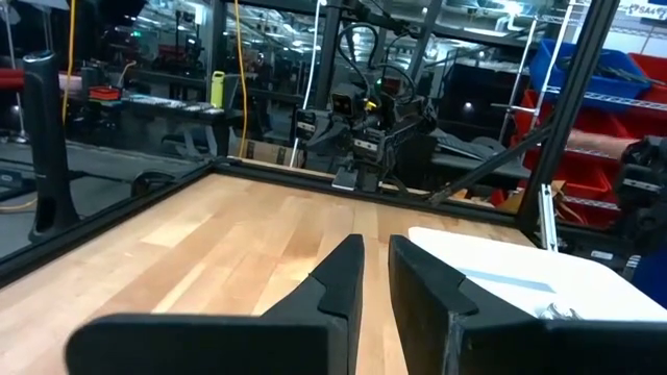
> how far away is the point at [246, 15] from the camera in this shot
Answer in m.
3.09
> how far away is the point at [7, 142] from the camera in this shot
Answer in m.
3.41
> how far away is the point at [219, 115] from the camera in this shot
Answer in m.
2.53
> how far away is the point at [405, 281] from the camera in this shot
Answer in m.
0.09
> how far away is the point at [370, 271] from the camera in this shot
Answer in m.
0.47
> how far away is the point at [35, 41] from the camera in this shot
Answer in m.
2.56
